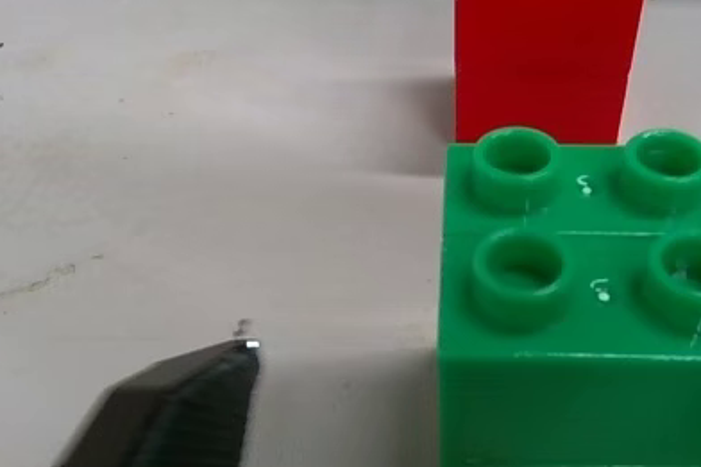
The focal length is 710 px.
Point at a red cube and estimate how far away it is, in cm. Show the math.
Location: (553, 18)
Opposite edges: (455, 18), (641, 18)
Size in pixels = 641 − 455 = 186 px
Real size ≈ 3.1 cm
Depth = focal length × real size ÷ size in pixels = 710 × 3.1 ÷ 186 = 11.8 cm
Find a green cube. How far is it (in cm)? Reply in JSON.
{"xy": [608, 349], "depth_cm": 6.6}
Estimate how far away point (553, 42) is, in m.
0.121
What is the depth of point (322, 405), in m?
0.100
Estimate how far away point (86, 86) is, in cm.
15.8
